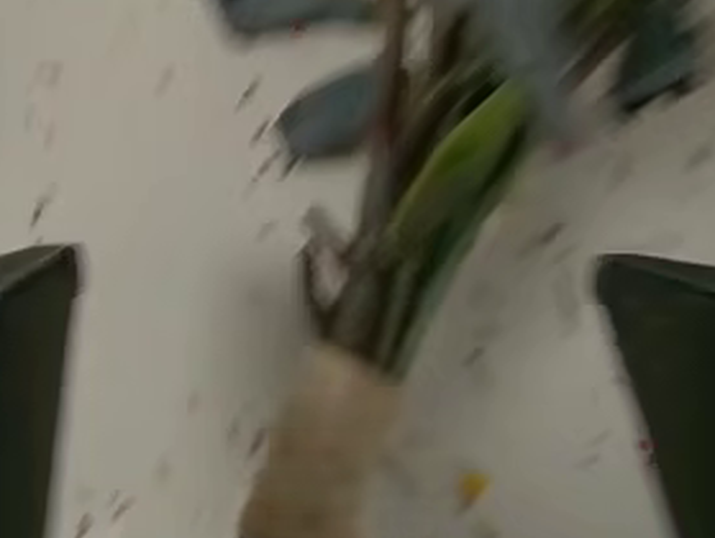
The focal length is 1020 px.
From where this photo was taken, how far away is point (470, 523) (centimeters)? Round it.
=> Depth: 14 cm.
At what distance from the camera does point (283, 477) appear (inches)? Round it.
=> Looks like 5 in.
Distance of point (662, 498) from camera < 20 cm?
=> Yes
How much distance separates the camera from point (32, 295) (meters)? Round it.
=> Roughly 0.09 m.
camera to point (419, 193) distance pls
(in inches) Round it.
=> Roughly 5 in from the viewpoint.
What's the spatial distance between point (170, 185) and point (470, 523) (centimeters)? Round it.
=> roughly 6 cm
